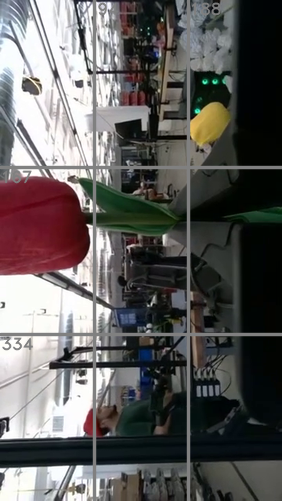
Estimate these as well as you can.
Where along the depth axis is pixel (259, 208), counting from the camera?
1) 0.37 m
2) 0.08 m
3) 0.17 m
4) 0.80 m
2
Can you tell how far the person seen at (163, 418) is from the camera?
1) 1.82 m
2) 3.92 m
1
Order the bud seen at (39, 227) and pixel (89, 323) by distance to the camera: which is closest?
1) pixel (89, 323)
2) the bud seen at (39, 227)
2
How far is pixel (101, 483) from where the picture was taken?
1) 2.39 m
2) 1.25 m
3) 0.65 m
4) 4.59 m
4
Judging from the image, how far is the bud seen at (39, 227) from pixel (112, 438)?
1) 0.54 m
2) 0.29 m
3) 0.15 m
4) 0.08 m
1
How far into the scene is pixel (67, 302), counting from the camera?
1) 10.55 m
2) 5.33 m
2
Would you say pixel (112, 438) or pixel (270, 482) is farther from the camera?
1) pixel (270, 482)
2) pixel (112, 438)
1
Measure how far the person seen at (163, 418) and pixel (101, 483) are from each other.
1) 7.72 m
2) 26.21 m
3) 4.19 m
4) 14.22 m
3
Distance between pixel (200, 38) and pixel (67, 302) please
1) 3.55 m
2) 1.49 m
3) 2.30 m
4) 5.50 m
4
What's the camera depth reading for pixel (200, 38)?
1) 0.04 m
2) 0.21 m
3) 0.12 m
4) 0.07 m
2
